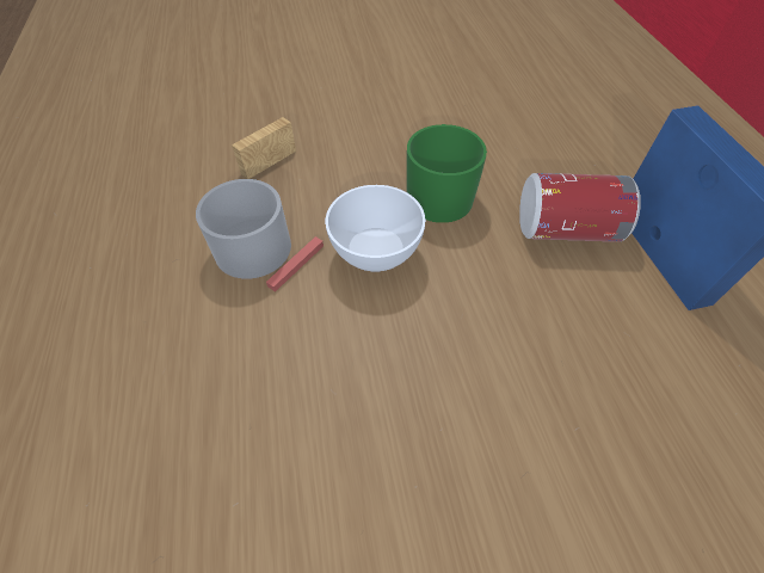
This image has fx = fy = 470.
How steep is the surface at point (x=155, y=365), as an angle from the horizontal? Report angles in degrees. Approx. 0°.
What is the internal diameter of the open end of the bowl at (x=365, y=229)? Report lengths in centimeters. Approx. 10.0 centimeters.
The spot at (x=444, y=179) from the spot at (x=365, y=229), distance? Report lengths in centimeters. Approx. 10.8 centimeters.
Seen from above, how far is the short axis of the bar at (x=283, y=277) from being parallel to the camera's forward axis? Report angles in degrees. Approx. 54°.
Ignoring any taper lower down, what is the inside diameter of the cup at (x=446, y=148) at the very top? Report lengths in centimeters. Approx. 8.3 centimeters.
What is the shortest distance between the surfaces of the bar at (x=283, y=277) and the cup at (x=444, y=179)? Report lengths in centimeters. Approx. 11.9 centimeters.
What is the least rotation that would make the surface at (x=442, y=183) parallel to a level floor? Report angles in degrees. Approx. 89°.
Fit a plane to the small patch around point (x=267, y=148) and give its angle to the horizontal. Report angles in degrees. Approx. 90°.
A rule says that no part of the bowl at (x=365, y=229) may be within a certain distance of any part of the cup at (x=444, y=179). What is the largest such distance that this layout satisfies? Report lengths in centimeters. Approx. 2.2 centimeters.
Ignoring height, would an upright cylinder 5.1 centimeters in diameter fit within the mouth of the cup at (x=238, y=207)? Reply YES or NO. YES.
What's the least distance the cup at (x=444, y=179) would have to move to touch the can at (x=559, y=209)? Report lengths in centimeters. Approx. 5.2 centimeters.
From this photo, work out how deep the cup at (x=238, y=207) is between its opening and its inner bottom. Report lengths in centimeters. Approx. 5.9 centimeters.
